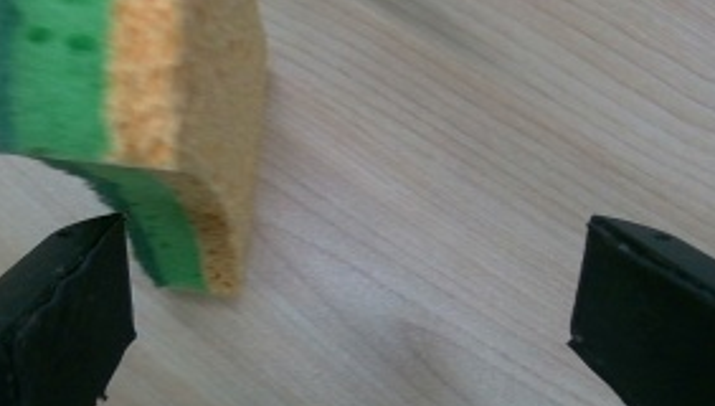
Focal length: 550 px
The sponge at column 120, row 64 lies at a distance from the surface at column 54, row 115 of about eleven millimetres.
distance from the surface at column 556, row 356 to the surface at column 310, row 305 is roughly seventy millimetres
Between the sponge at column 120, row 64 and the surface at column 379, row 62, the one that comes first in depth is the sponge at column 120, row 64.
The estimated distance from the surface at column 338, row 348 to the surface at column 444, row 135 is seventy-four millimetres.
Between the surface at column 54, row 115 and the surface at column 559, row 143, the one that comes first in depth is the surface at column 54, row 115.
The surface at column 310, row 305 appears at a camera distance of one hundred fifty-five millimetres.
